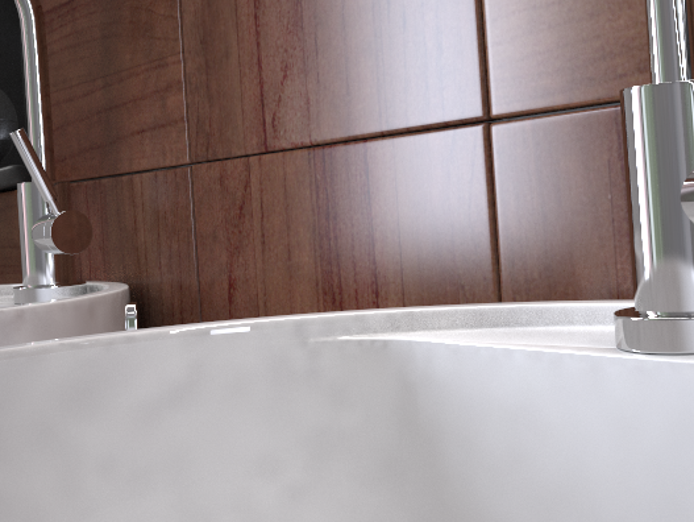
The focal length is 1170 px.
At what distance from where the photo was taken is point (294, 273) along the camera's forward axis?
28.9 inches

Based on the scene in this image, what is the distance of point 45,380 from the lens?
19.1 inches

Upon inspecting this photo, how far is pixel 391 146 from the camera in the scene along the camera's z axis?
0.64 meters

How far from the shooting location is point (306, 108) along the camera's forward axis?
71cm

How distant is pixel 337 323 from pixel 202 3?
1.18 ft

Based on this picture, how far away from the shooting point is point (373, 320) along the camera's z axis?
529 millimetres

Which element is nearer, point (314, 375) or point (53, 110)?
point (314, 375)

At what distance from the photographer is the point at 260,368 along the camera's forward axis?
0.53 metres

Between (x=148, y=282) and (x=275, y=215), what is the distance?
0.20m

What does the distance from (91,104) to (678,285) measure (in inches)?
26.1

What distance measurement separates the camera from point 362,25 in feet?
2.15

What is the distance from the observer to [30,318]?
0.74 metres

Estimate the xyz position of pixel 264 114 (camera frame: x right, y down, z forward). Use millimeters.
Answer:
(-54, -95, 750)

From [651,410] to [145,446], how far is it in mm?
220

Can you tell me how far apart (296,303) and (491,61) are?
0.23 metres

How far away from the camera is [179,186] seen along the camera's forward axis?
85 centimetres

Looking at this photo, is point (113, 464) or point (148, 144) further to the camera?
point (148, 144)

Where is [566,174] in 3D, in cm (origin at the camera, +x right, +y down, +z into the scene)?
(10, -4, 54)

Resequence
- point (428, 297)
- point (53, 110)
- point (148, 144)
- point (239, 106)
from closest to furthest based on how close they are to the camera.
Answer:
point (428, 297)
point (239, 106)
point (148, 144)
point (53, 110)

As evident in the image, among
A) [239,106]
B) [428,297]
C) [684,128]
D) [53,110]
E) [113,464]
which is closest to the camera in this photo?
[684,128]

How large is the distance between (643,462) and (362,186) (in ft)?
0.97

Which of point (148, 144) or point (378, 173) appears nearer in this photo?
point (378, 173)

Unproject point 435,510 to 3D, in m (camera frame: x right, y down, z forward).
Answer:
(0.04, 0.11, 0.51)
